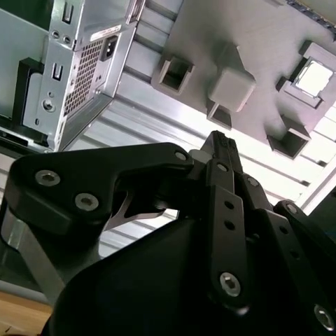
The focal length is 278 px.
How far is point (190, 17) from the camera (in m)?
0.307
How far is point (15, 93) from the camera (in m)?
0.203
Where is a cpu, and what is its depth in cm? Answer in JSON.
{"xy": [316, 77], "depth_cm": 32.1}
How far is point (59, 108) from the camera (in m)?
0.194
